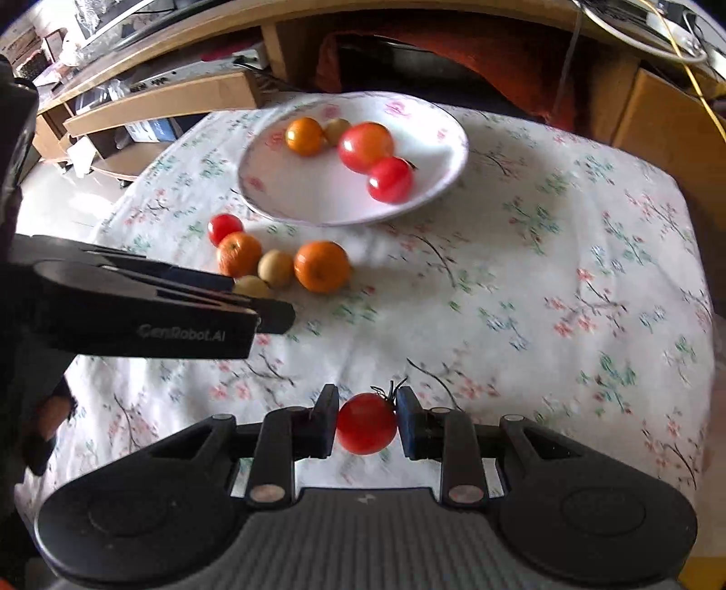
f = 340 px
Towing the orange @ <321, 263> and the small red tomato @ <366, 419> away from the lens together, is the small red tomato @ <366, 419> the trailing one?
Yes.
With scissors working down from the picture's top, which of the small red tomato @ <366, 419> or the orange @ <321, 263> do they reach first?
The orange.
